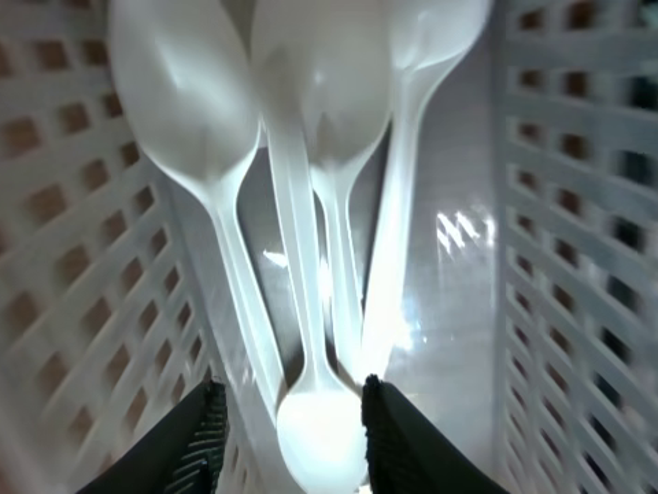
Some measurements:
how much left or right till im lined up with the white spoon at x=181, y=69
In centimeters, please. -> 3.0 cm to the left
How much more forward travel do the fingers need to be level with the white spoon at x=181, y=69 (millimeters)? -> 63 mm
